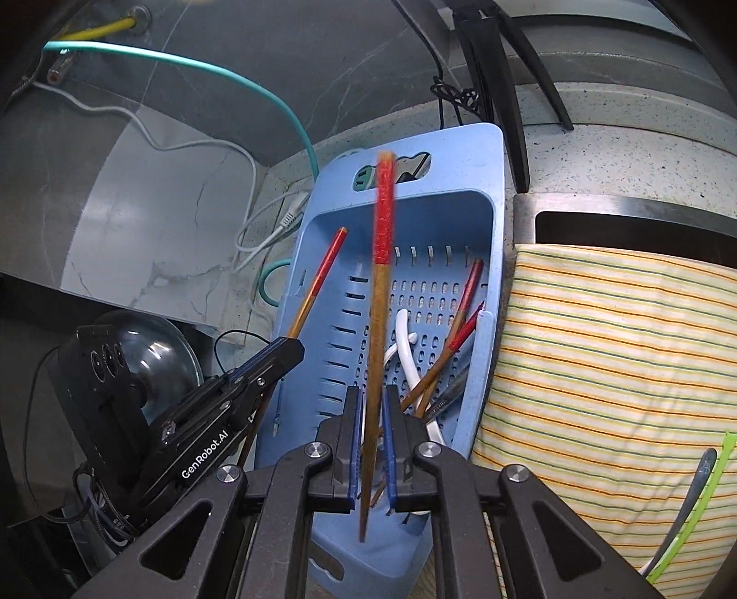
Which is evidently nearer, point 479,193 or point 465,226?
point 479,193

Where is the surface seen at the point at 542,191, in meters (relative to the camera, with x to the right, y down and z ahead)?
(0.152, -0.114, 0.201)

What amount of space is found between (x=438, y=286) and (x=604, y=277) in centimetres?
13.7

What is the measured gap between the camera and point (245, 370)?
159 mm

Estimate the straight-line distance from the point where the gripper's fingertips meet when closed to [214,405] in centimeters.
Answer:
8.6

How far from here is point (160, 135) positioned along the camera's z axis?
0.264 metres

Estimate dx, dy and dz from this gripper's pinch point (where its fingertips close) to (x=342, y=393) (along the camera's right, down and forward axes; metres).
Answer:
(-0.029, 0.036, 0.146)

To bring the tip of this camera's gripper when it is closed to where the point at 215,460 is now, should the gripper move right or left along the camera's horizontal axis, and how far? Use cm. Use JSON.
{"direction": "left", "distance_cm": 7.8}

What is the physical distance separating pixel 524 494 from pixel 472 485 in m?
0.015

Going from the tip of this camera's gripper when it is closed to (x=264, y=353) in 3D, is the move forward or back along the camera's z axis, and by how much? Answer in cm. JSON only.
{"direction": "forward", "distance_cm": 4.7}

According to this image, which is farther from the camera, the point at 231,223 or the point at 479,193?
the point at 231,223

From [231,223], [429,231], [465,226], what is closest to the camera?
[465,226]

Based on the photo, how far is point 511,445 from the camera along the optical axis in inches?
5.96

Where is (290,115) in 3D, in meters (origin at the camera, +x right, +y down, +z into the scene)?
(-0.067, -0.171, 0.186)

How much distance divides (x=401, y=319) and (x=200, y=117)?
0.408m

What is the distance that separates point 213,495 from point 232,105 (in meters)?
0.418

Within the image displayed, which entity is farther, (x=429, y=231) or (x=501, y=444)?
(x=429, y=231)

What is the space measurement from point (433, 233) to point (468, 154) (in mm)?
74

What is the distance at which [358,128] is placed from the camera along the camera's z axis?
0.990 ft

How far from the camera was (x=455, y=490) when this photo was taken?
0.060m

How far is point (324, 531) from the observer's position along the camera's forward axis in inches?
6.85

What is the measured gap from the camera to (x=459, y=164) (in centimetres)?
16.1

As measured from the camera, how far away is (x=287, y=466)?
2.75 inches

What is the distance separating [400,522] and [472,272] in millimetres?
217

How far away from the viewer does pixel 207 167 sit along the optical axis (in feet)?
1.123

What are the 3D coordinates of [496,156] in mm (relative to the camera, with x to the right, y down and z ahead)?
(79, -103, 146)

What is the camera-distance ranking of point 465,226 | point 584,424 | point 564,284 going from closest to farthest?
point 584,424, point 564,284, point 465,226
